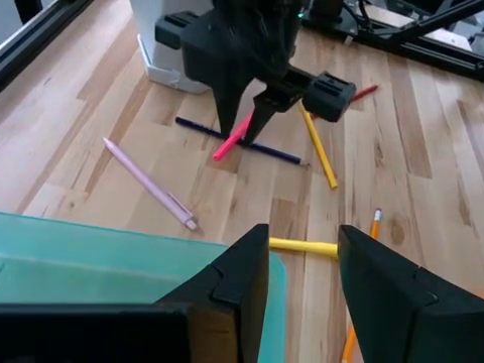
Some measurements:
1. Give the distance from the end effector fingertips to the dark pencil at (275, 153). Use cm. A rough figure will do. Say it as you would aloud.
thirty centimetres
